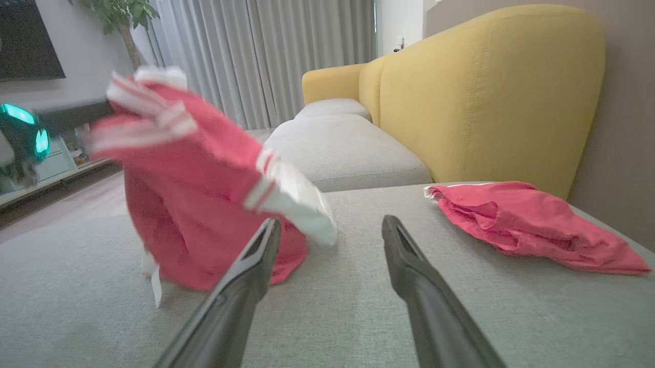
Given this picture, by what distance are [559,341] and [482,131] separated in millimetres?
487

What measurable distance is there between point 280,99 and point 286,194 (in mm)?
3694

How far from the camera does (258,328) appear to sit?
22.0 centimetres

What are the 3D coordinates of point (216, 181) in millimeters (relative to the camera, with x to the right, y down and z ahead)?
(-95, -20, 213)

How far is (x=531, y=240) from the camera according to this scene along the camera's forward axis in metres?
0.23

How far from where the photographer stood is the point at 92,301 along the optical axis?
0.27m

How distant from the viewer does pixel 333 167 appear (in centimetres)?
69.7

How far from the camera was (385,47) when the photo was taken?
2.66 metres

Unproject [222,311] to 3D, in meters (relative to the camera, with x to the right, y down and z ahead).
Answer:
(-0.029, 0.030, 0.069)

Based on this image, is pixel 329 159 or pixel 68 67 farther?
pixel 68 67

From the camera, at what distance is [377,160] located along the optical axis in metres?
0.72

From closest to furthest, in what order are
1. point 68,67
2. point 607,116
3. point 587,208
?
point 607,116, point 587,208, point 68,67

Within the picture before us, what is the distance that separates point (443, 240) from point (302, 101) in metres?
3.63

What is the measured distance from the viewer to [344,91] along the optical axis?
2699 mm

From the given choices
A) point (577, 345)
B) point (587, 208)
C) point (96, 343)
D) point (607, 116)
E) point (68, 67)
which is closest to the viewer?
point (577, 345)

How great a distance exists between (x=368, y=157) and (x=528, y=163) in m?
0.38

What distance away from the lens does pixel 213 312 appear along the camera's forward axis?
0.07m

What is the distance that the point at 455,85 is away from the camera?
0.58m

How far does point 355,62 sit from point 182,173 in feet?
12.11

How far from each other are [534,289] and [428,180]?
49.5 centimetres

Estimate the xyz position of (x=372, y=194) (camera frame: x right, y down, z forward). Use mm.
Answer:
(80, -18, 450)

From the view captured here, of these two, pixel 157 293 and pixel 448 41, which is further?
pixel 448 41

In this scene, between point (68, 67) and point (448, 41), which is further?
point (68, 67)
